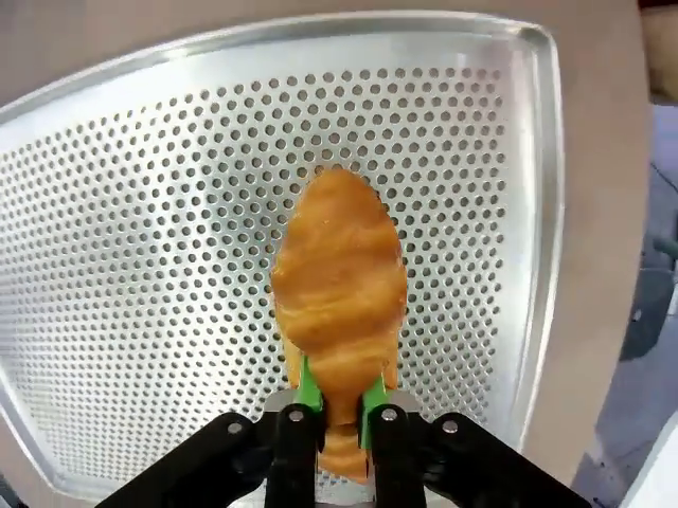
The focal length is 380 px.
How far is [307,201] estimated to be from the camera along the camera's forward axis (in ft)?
0.411

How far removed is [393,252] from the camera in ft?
0.406

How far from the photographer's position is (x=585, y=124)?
6.73 inches

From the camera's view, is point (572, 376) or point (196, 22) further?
point (572, 376)

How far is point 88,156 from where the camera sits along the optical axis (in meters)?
0.164

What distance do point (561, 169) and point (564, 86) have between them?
46mm

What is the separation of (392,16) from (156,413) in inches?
10.28

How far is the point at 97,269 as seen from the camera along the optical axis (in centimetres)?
18.4

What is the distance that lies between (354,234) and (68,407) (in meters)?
0.253

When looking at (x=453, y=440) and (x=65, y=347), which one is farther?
(x=65, y=347)

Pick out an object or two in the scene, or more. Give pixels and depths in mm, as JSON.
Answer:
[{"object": "bread", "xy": [339, 287], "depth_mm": 119}]

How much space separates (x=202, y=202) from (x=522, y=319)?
0.611ft

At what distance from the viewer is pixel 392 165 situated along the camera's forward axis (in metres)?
0.177

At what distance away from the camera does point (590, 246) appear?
0.639ft

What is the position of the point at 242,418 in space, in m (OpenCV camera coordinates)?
(-0.027, 0.043, 0.097)

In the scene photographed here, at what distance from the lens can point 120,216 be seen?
0.175m

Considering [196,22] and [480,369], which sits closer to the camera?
[196,22]

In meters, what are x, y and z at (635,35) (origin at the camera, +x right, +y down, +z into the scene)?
(0.178, -0.136, 0.152)
